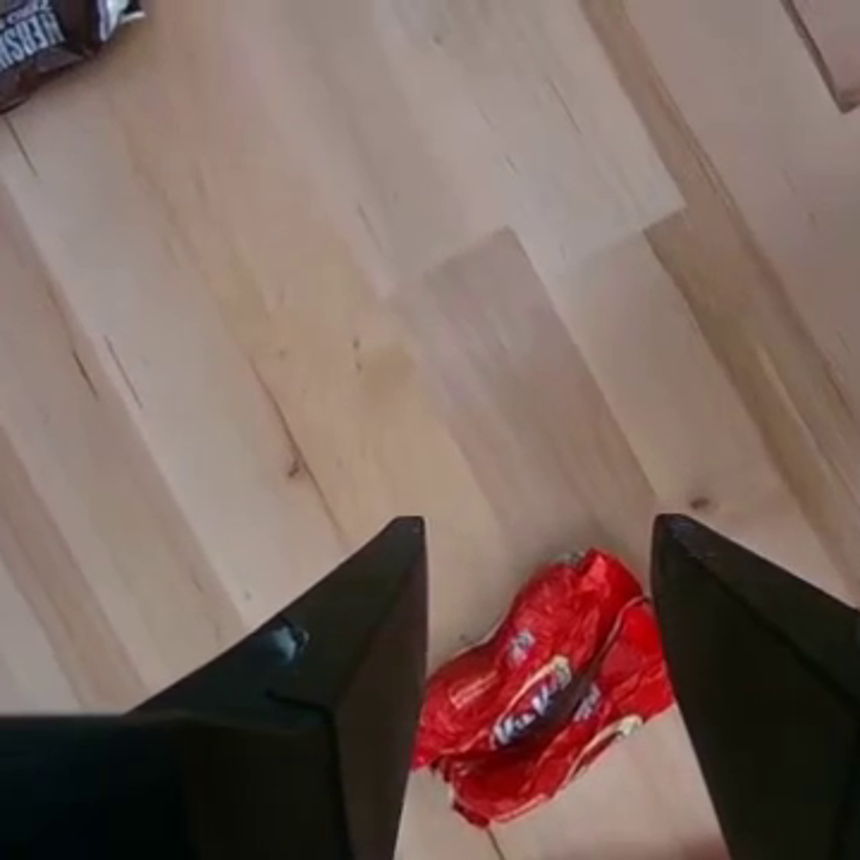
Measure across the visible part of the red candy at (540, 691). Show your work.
Real span ≈ 4.2 cm
Edges: (494, 631), (593, 761)
Span in the image = √((593 - 494)² + (761 - 631)²) = 163 px
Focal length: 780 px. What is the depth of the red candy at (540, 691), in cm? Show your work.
Depth = focal length × real span / span in the image = 780 × 4.2 / 163 = 20.1 cm
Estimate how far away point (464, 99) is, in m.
0.21
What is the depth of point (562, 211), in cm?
21.3
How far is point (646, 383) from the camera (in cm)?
21.4
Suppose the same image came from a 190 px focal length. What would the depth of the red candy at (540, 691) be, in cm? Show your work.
Depth = focal length × real span / span in the image = 190 × 4.2 / 163 = 4.9 cm
